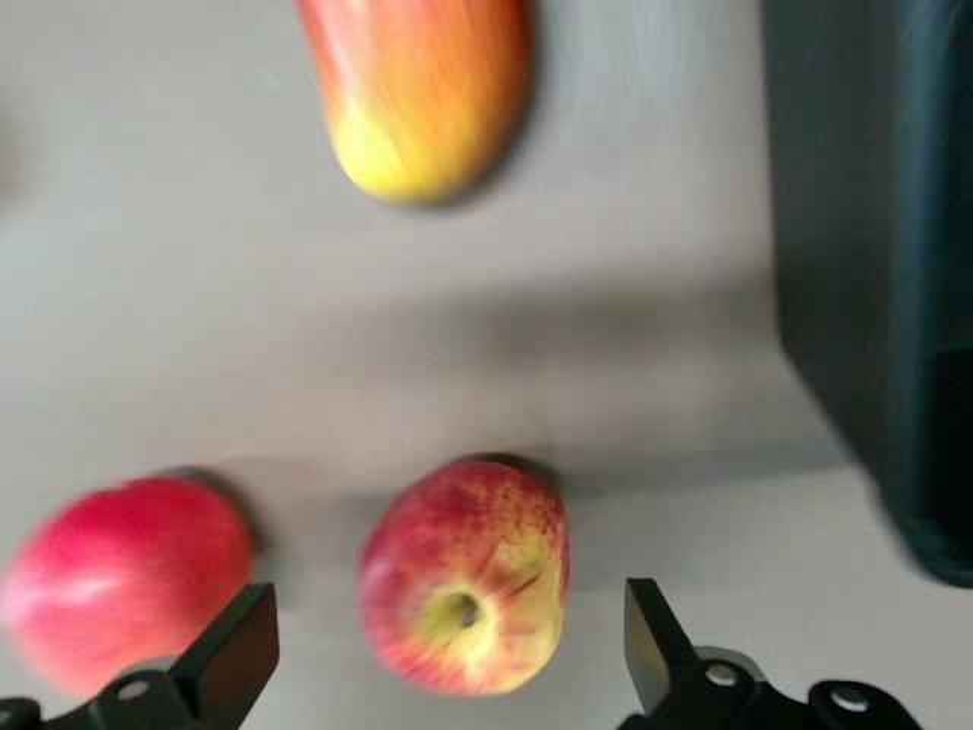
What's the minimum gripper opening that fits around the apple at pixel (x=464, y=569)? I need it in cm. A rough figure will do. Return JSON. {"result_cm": 7}
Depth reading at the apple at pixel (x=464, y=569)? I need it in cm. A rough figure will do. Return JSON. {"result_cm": 18}
